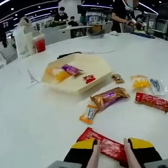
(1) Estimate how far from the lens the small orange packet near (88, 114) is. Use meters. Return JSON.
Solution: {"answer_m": 0.181}
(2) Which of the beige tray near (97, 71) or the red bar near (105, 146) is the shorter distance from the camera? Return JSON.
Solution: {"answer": "red bar"}
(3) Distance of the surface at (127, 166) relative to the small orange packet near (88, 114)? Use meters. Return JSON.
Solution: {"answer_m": 0.118}
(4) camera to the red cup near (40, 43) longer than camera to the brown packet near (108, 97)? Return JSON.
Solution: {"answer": true}
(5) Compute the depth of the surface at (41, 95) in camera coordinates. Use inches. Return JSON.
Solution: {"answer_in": 10.3}
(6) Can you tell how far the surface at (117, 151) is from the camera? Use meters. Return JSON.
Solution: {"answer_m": 0.114}
